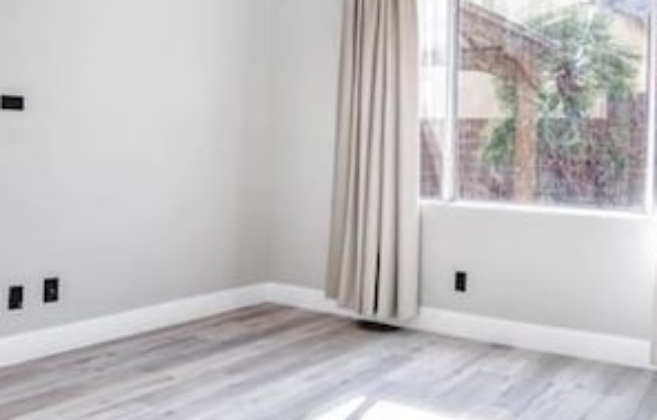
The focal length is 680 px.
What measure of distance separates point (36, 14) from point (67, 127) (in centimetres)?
58

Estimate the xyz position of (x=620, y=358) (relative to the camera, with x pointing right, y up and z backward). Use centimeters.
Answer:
(148, -75, -334)

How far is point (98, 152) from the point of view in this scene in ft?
12.7

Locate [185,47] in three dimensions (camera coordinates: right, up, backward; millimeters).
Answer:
(-841, 987, -4196)

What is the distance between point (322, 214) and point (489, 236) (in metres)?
1.20

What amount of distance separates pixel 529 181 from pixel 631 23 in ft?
3.33

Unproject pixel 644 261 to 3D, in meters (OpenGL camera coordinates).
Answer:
(1.57, -0.26, -3.22)

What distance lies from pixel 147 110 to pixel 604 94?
2.56 metres

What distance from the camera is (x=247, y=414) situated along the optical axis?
9.57 ft

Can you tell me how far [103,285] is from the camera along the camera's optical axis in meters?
3.97

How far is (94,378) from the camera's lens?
339cm

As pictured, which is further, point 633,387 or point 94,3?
point 94,3

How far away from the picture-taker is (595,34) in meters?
3.39

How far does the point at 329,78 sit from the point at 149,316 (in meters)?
1.79

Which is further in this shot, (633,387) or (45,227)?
(45,227)

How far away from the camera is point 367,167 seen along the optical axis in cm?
414

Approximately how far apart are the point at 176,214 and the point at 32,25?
132cm

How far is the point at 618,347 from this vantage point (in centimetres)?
334

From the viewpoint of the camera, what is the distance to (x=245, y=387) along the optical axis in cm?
324

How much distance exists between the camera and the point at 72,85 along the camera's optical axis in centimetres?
371

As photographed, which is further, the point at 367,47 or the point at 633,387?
the point at 367,47
